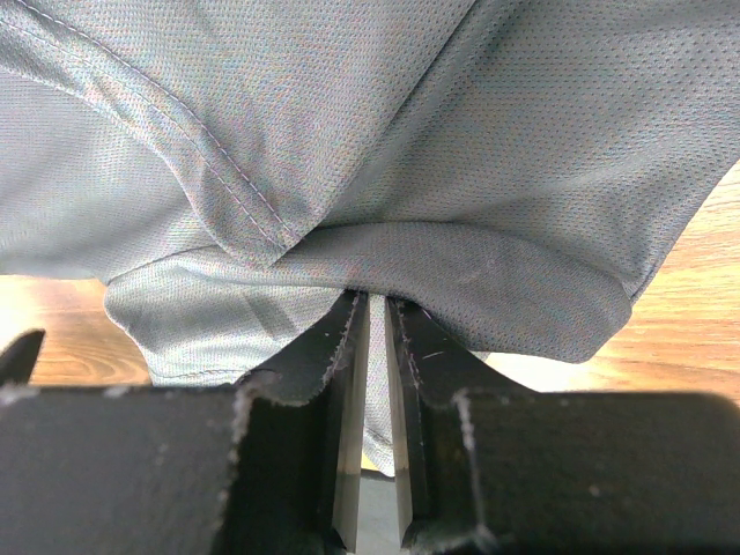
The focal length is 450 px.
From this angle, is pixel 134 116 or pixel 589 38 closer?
pixel 589 38

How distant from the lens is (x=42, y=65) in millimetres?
159

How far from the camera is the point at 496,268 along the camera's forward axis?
13.2cm

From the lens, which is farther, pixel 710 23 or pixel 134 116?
pixel 134 116

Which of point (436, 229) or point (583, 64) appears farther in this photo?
point (436, 229)

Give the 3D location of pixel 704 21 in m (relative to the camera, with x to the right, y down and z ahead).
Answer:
(0.071, -0.053, 0.094)

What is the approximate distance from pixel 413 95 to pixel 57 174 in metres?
0.158

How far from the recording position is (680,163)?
0.111 metres

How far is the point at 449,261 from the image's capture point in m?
0.134

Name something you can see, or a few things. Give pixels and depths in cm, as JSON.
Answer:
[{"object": "grey t-shirt", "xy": [380, 162], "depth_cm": 13.5}]

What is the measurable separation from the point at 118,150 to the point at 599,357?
0.191m

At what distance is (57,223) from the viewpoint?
20.8 cm

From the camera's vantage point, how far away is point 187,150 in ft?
0.505

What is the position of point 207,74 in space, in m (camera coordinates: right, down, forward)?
(-0.048, -0.063, 0.140)

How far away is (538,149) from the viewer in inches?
4.71

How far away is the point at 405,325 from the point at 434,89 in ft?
0.206

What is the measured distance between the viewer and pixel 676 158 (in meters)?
0.111
